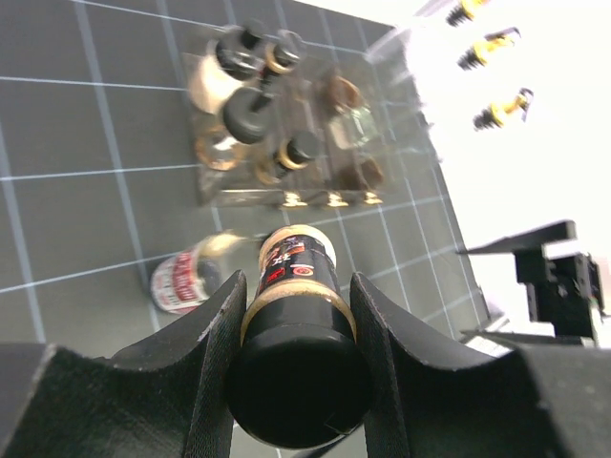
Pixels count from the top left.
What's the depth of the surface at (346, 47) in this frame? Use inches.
29.1
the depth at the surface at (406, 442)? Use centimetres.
7.1
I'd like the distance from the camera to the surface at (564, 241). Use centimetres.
38.0
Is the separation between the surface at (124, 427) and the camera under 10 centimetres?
yes
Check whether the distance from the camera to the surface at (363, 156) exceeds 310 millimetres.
yes
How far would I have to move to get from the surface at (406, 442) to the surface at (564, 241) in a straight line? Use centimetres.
39.5
